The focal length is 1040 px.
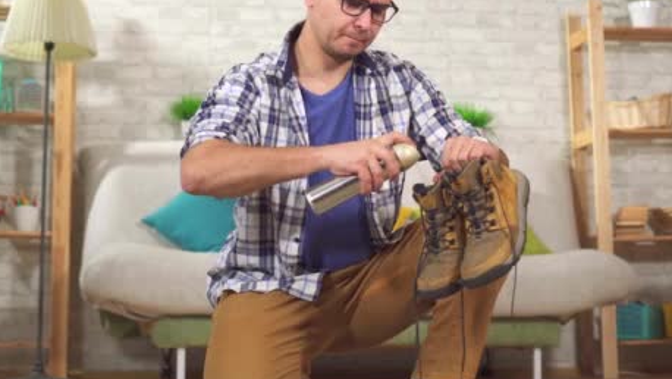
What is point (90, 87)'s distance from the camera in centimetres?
479

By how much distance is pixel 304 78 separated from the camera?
7.31 ft

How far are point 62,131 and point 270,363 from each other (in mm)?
2667

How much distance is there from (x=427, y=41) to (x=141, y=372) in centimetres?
204

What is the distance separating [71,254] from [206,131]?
2.90 m

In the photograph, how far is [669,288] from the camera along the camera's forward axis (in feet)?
16.4

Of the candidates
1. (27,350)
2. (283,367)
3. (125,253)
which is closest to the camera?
(283,367)

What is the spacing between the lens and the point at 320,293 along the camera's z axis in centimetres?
212

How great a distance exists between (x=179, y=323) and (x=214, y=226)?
0.52 meters

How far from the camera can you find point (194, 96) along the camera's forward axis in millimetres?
4819

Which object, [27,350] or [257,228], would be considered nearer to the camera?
[257,228]

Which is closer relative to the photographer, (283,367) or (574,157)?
(283,367)

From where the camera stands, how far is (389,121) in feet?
7.26

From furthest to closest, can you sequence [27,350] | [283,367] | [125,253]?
[27,350]
[125,253]
[283,367]

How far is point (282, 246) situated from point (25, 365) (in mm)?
2819

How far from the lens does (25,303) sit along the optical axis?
4.64 metres

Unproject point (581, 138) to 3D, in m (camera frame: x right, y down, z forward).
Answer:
(1.16, -0.24, 4.86)

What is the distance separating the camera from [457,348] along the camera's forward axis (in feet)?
6.53

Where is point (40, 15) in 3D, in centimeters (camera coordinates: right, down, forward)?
(-118, -70, 420)

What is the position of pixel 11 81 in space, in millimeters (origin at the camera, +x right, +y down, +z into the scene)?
(-1460, -485, 4716)

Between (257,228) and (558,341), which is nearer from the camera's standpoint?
(257,228)

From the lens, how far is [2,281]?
4638 millimetres

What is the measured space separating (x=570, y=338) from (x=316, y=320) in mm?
3057
